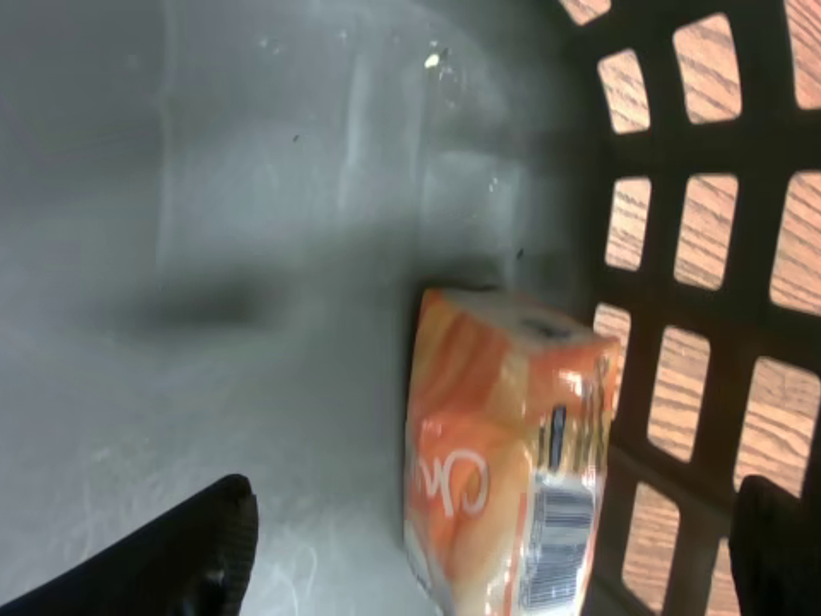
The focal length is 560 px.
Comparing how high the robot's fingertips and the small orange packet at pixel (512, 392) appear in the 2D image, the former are lower.
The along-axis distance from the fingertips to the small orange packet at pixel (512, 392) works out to 0.4 in.
